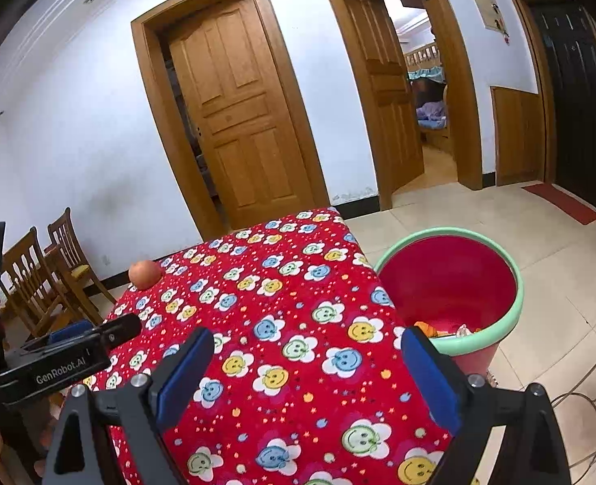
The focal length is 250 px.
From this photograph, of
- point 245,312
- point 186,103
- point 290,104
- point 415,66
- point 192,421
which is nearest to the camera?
point 192,421

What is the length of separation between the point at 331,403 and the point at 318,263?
0.744ft

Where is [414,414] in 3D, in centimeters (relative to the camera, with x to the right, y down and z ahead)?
(9.3, 13.6, 14.8)

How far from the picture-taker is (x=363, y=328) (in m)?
0.251

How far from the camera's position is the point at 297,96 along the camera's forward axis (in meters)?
1.360

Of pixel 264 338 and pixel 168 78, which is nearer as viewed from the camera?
pixel 264 338

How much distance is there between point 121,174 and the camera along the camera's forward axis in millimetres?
1498

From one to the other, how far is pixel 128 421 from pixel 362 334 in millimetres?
235

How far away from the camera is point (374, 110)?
1407 millimetres

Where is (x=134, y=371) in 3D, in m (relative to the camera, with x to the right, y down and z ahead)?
(-0.239, 0.180, 0.267)

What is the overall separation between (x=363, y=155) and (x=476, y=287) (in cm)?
136.6

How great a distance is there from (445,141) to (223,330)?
3.472 meters

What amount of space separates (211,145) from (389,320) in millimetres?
1957

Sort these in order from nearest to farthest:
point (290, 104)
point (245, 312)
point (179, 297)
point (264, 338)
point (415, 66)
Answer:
point (264, 338)
point (245, 312)
point (179, 297)
point (290, 104)
point (415, 66)

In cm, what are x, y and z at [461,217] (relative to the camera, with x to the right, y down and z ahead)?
(107.7, -18.4, 138.9)

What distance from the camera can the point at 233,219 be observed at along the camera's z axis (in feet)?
6.912

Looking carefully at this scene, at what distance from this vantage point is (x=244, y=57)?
1.407 m

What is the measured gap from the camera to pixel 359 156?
1.561 m

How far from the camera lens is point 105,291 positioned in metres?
1.555

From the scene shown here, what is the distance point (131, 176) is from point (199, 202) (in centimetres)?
60.0

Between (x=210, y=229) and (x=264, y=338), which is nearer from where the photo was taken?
(x=264, y=338)

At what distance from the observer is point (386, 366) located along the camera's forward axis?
0.197 metres
